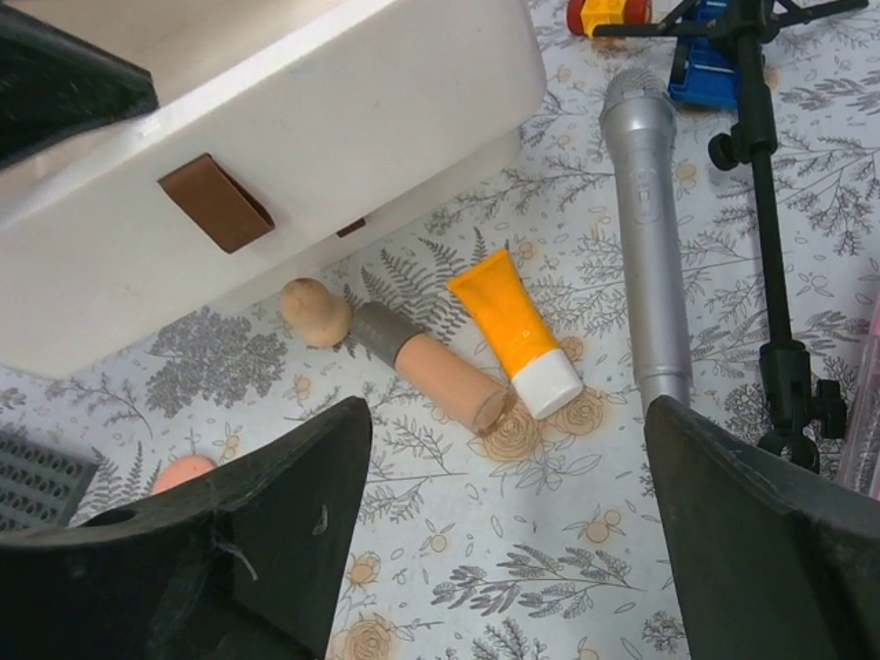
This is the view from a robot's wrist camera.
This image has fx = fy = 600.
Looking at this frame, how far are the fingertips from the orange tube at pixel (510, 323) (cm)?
21.1 cm
